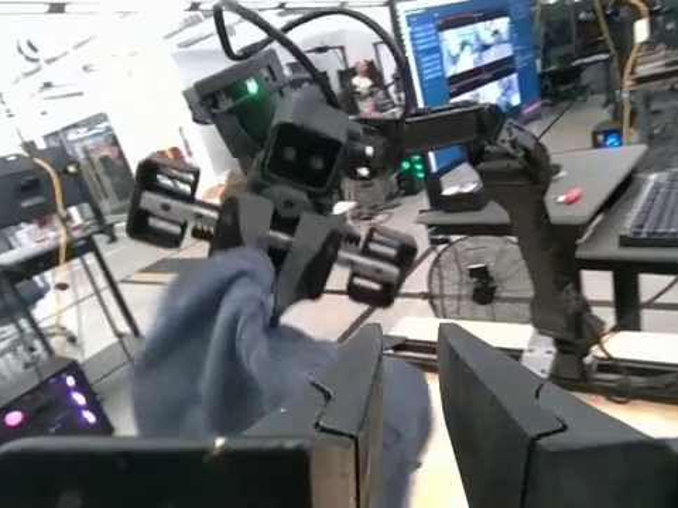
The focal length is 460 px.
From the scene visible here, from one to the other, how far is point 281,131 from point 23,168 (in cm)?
281.6

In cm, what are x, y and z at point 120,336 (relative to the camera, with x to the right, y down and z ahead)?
(-159.8, 60.8, 343.1)

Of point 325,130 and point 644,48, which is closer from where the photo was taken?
point 325,130

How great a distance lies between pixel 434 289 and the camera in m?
2.334

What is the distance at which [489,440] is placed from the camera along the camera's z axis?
0.235 feet

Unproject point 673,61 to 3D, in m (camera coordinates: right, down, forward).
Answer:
(2.210, -1.277, 2.887)

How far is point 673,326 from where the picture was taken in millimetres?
2076

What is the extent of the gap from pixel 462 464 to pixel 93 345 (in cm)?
383.0

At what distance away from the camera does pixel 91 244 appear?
2.781m

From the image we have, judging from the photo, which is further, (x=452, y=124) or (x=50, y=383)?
(x=50, y=383)

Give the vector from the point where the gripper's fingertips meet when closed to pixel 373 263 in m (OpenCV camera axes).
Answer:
(0.007, -0.014, 0.195)

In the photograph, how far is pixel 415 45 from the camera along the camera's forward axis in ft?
3.484

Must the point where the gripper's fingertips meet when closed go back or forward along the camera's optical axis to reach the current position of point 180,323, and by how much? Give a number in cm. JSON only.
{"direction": "forward", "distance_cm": 11.7}

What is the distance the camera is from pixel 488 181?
55.5cm

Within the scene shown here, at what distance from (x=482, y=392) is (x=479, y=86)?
1.341 m

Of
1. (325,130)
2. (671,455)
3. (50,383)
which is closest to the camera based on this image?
(671,455)

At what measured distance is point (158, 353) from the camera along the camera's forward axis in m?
0.228

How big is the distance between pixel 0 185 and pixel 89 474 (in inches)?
118.07

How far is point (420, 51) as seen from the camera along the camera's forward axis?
1.076 m

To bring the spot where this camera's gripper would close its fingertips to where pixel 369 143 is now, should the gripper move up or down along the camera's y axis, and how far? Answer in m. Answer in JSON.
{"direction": "up", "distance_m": 0.108}

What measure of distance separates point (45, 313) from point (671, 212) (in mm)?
3458

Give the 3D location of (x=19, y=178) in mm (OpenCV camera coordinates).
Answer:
(-1695, -401, 2508)

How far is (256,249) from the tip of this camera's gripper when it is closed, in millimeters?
167

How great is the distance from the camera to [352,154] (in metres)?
0.348

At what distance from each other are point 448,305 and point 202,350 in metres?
2.198

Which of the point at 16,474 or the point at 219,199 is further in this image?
the point at 219,199

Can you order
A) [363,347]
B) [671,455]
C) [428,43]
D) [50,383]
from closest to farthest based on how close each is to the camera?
1. [671,455]
2. [363,347]
3. [428,43]
4. [50,383]
